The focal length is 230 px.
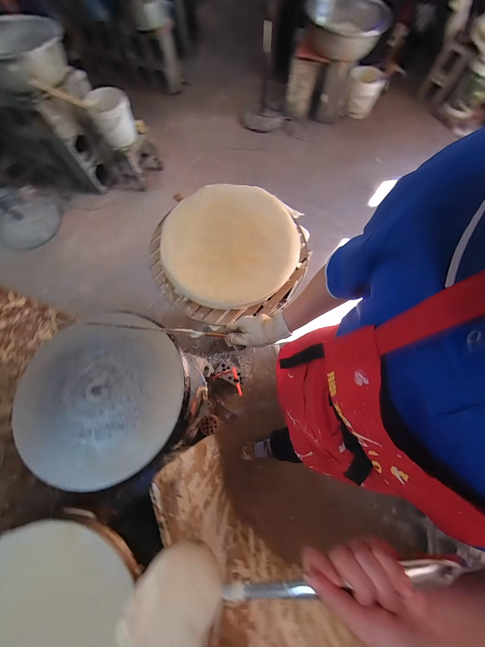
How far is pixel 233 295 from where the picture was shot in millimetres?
622

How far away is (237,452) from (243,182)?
2482 mm

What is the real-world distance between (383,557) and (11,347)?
978mm

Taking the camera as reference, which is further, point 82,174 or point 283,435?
point 82,174

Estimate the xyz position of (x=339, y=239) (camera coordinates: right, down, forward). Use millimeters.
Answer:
(842, -729, 2003)

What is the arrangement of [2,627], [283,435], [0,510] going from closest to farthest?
[2,627], [0,510], [283,435]

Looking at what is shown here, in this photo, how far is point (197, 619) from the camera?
24.6cm

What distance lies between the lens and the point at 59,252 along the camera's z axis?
1.803 metres

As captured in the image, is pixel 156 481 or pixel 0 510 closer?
pixel 156 481

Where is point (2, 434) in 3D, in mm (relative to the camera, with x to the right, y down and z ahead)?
(-701, 322, 670)

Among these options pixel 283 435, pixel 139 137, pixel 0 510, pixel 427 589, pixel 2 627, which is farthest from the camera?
pixel 139 137

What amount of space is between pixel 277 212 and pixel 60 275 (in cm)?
194.6

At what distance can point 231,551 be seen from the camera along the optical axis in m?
0.843

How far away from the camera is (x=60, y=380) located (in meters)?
0.536

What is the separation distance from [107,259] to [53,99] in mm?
971

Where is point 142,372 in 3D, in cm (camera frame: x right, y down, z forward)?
(-23.5, 11.5, 54.1)

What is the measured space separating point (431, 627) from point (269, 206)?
2.741 feet

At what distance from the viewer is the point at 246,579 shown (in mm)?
764

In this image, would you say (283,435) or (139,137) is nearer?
(283,435)

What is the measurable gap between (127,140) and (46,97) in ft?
1.469

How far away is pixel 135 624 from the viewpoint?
9.17 inches

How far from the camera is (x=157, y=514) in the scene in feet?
1.782

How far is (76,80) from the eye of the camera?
1591 mm
